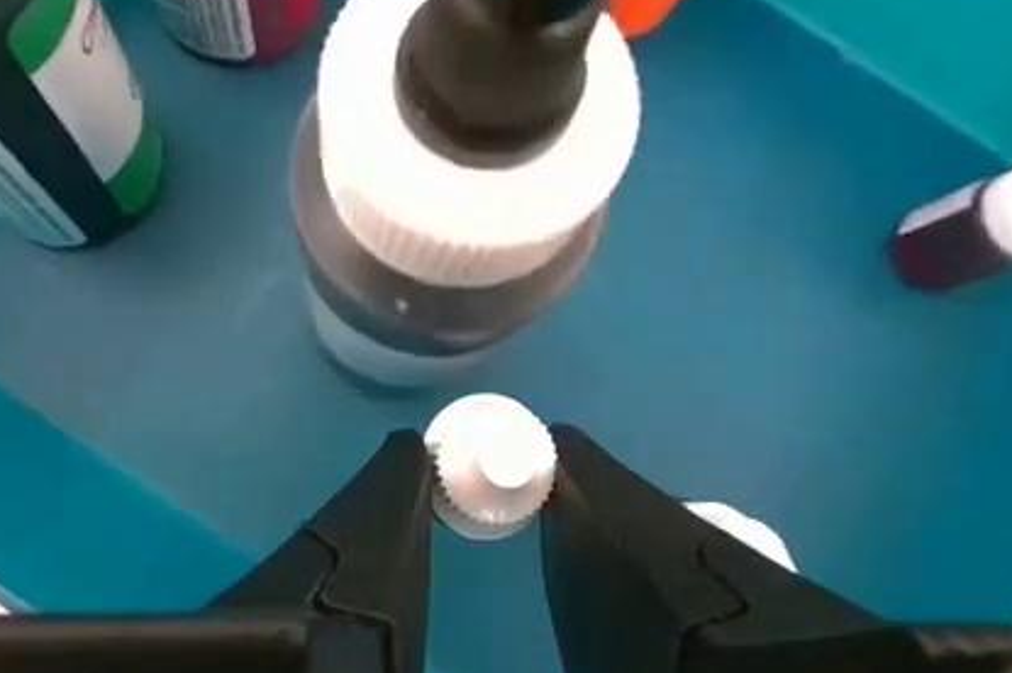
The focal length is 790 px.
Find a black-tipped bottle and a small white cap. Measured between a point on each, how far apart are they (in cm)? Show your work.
Black-tipped bottle: pixel (471, 118), depth: about 6.4 cm
Small white cap: pixel (488, 437), depth: about 9.8 cm
Gap across the image: about 3.1 cm
Depth gap = 9.8 - 6.4 = 3.4 cm
Straight-line distance = sqrt(gap across the image^2 + depth gap^2) = sqrt(3.1^2 + 3.4^2) = 4.6 cm
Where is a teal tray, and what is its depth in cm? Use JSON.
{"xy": [81, 410], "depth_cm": 15.2}
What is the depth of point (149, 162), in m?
0.144
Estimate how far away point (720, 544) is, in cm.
7.1
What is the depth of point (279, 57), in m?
0.164
